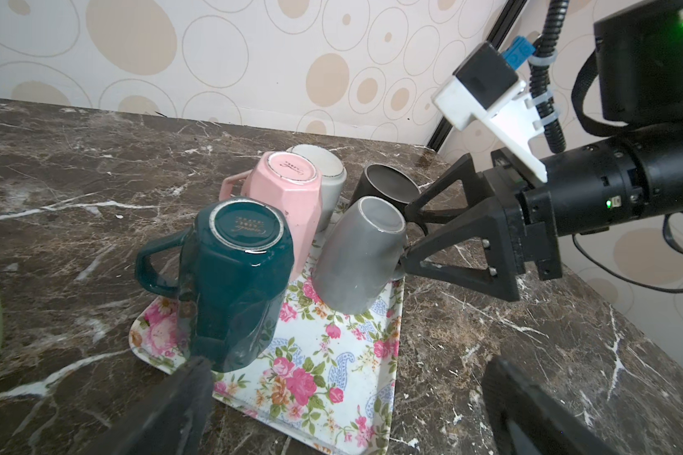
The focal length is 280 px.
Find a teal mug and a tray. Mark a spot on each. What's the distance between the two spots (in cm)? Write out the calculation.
Teal mug: at (238, 250), depth ≈ 16.7 cm
Tray: at (315, 386), depth ≈ 23.6 cm
Difference in the image plane ≈ 12.2 cm
Depth difference = 23.6 - 16.7 = 6.9 cm
Total distance = √(difference in the image plane² + depth difference²) = √(12.2² + 6.9²) = 14.0 cm
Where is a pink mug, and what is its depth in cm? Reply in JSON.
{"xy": [284, 180], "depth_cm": 23.5}
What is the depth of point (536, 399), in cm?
7.2
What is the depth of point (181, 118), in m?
0.461
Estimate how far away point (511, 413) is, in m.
0.079
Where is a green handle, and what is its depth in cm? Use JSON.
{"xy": [155, 283], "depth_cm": 22.8}
